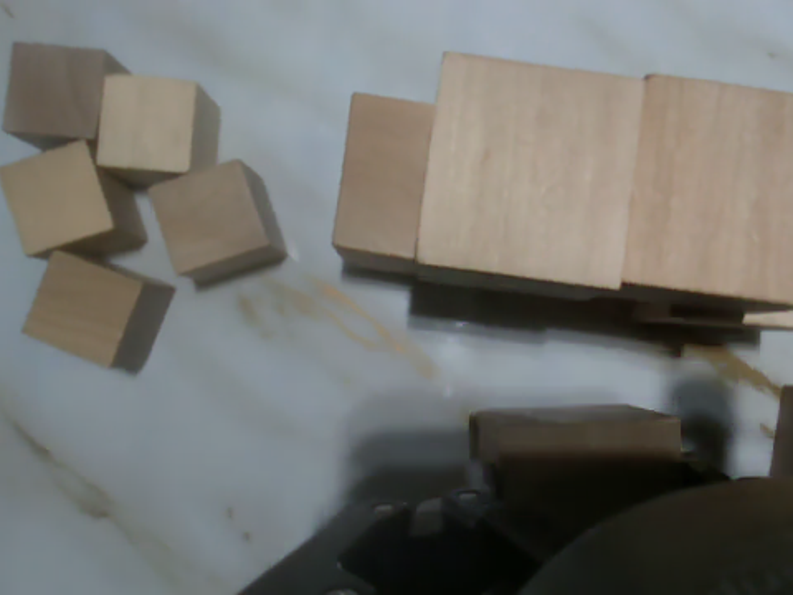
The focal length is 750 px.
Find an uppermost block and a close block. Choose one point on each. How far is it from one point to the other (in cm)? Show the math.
Uppermost block: at (58, 73), depth ≈ 23.5 cm
Close block: at (99, 308), depth ≈ 23.4 cm
Difference in the image plane ≈ 7.5 cm
Depth difference = 23.5 - 23.4 = 0.1 cm
Straight-line distance = √(difference in the image plane² + depth difference²) = √(7.5² + 0.1²) = 7.5 cm
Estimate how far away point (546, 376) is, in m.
0.27
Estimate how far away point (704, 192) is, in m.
0.17
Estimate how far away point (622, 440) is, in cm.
17.2
